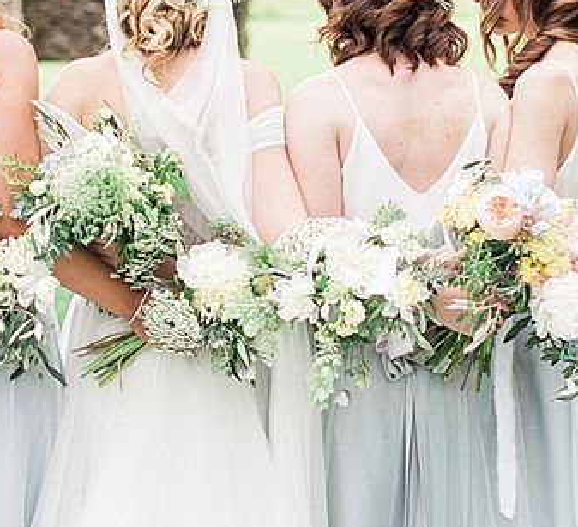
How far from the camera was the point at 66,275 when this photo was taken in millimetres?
3740

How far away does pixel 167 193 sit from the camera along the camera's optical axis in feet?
11.7

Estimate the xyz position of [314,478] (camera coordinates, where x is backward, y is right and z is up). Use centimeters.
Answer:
(-397, 6, -51)

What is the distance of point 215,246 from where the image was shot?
362cm

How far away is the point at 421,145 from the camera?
391 cm

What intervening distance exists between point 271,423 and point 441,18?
1.05m

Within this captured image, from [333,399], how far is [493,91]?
2.76 feet

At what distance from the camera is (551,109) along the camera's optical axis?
155 inches

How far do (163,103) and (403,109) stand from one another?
59 centimetres

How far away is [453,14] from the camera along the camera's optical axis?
402 cm

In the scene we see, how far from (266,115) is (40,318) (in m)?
0.72

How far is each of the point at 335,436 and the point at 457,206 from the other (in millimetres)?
709

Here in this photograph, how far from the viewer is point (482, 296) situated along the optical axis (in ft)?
12.0

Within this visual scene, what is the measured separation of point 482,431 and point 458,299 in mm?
467

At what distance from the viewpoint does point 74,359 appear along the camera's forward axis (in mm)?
3950

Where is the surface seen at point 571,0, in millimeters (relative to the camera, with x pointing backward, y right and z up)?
(-4024, 696, 647)

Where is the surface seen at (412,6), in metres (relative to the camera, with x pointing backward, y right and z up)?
(-3.84, 0.29, 0.61)

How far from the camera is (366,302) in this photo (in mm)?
3602
